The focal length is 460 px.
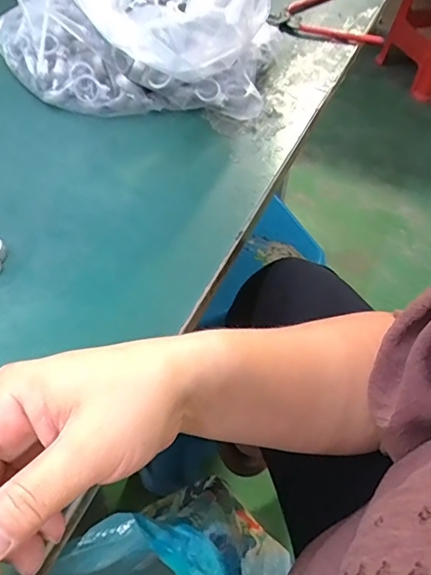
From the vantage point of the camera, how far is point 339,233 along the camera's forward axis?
1373 mm

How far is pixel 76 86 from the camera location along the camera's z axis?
43.5 centimetres

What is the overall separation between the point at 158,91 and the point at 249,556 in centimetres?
74.7

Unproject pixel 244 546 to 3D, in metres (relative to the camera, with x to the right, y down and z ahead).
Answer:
(0.051, 0.449, 0.801)

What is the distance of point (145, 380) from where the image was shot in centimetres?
19.5

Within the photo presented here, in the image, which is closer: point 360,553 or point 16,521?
point 16,521

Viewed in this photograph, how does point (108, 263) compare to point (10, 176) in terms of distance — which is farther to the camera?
point (10, 176)

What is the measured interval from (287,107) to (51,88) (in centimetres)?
22.7

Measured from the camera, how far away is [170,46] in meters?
0.351

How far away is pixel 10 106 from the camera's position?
17.62 inches

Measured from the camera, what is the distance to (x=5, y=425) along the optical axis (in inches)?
7.04

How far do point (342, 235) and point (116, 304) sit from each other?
1.159 meters

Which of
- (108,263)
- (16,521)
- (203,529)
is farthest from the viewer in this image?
(203,529)

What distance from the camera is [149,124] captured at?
1.427ft

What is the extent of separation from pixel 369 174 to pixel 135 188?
1.357 meters

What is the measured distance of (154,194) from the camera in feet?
1.239

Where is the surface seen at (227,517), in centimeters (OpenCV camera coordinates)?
(1.3, 25.6, 51.5)

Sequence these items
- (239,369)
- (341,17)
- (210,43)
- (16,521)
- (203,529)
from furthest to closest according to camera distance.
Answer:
1. (341,17)
2. (203,529)
3. (210,43)
4. (239,369)
5. (16,521)

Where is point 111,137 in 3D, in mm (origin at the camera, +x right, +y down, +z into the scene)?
(-95, -138, 424)

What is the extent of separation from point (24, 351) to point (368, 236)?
1.247 metres

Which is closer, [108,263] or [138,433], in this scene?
[138,433]

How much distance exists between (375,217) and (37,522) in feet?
4.520

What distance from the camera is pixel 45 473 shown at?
17.0 cm
